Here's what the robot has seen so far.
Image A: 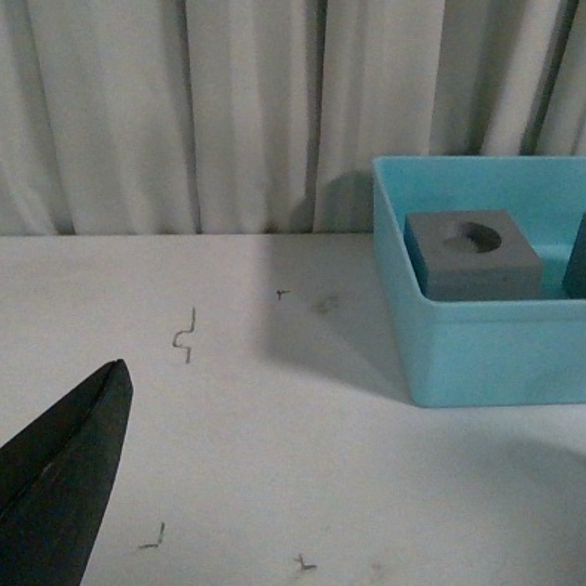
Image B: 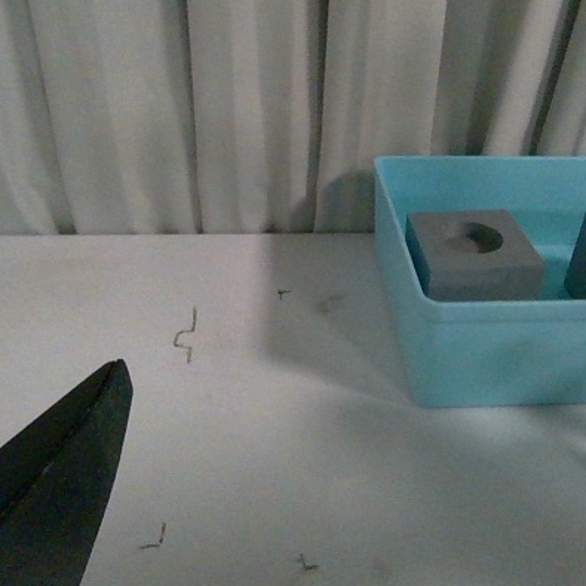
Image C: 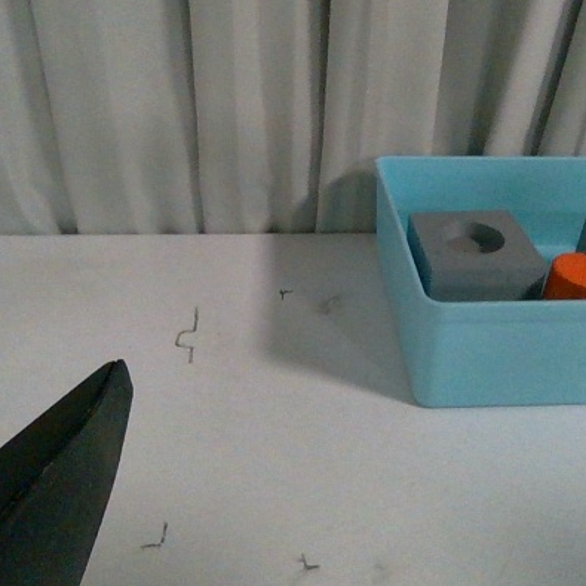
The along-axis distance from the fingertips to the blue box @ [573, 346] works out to 23.6 centimeters.
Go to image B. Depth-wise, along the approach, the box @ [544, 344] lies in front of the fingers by 23.4 centimeters.
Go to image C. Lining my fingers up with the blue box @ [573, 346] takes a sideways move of 17.5 centimeters right.
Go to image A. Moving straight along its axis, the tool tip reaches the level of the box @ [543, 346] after 23.6 centimeters.
